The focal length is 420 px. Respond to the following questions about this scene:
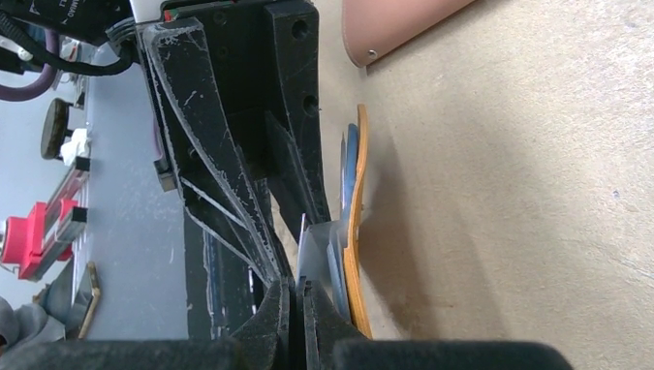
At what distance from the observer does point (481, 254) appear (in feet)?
0.703

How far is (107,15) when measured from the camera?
0.692 feet

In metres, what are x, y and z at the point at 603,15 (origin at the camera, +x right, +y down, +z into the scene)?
(0.122, -0.075, 0.194)

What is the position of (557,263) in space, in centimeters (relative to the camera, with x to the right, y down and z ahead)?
(10.1, 3.5, 18.8)

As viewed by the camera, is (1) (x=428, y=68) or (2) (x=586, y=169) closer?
(2) (x=586, y=169)

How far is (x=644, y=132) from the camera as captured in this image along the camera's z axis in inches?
6.88

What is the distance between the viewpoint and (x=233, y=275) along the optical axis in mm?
371

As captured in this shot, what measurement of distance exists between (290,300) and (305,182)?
0.076 m

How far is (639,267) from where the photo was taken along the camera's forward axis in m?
0.168

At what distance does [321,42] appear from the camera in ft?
1.117

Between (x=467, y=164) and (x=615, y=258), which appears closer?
(x=615, y=258)

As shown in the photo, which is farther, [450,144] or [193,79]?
[450,144]

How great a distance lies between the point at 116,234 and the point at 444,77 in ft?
1.836

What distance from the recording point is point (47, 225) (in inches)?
36.29

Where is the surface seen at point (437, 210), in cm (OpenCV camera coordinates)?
(6.1, 1.4, 23.7)

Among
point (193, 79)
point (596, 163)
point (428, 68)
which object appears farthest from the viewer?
point (428, 68)

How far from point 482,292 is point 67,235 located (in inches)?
33.93

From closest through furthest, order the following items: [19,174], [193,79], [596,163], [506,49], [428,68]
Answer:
1. [193,79]
2. [596,163]
3. [506,49]
4. [428,68]
5. [19,174]

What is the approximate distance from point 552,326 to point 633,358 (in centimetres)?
2.9

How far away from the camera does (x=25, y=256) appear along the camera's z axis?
3.085 feet

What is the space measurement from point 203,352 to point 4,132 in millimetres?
3333

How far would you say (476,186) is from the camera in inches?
8.76

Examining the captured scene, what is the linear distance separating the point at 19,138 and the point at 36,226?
2186 millimetres
